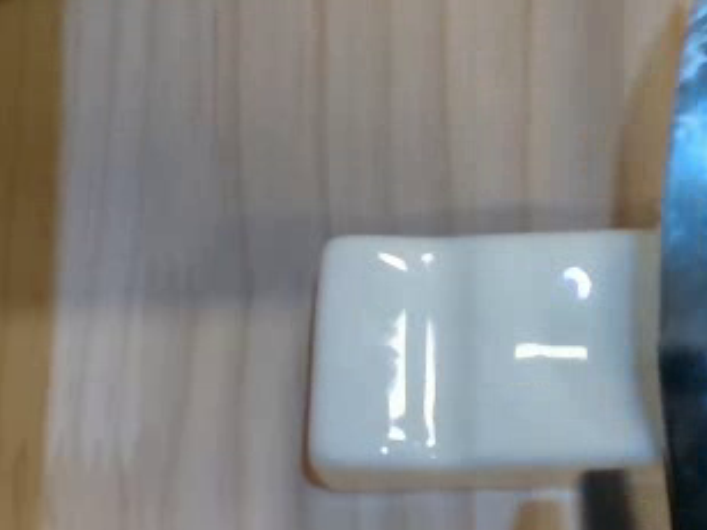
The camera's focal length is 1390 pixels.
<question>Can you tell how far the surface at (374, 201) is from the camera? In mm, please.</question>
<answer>264 millimetres</answer>
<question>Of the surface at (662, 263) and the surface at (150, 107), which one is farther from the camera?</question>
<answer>the surface at (150, 107)</answer>
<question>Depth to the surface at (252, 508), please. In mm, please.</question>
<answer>254 millimetres</answer>
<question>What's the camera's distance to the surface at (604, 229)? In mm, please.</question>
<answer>256 millimetres</answer>
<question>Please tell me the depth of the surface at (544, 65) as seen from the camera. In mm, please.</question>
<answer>265 millimetres</answer>
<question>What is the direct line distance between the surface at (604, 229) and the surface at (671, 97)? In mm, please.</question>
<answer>28 millimetres</answer>
